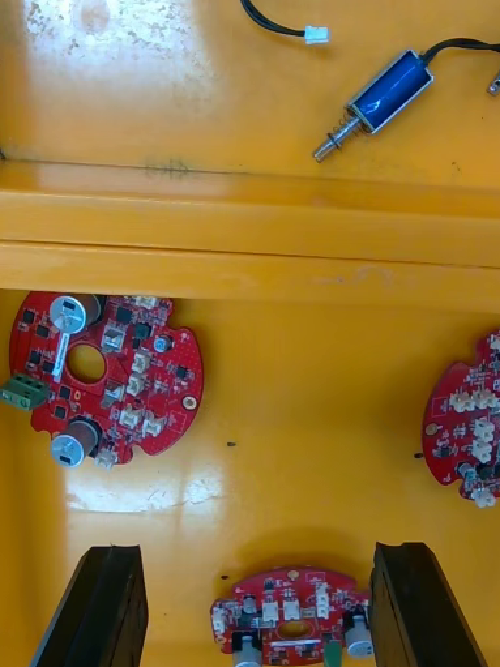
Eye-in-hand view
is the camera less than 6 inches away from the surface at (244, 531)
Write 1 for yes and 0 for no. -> 0
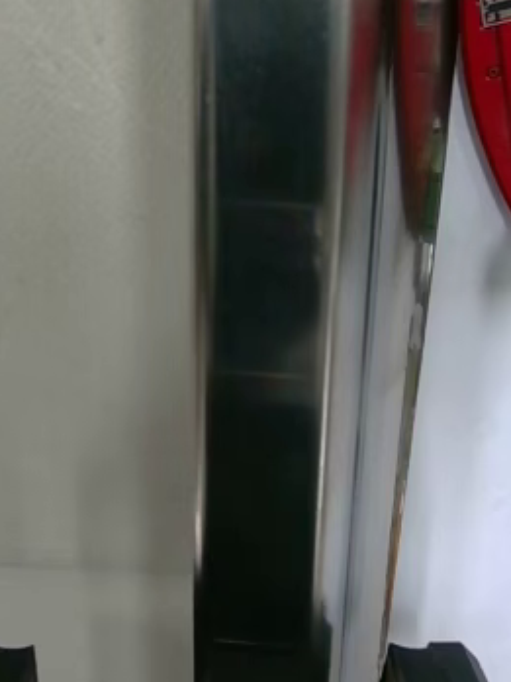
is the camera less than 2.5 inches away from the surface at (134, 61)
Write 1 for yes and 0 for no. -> 0
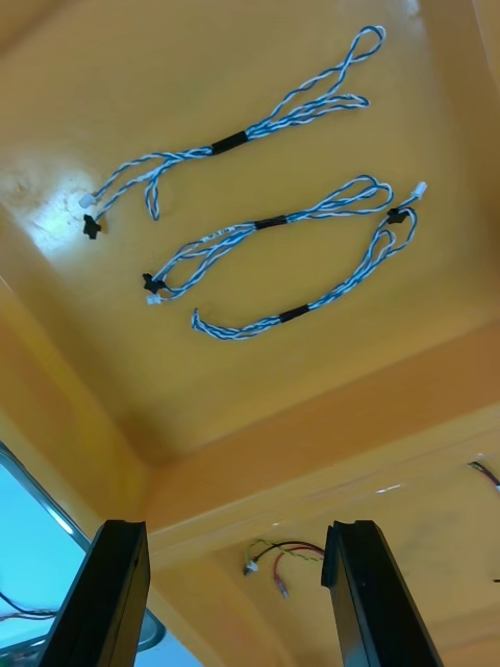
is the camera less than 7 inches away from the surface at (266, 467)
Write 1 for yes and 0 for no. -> 0
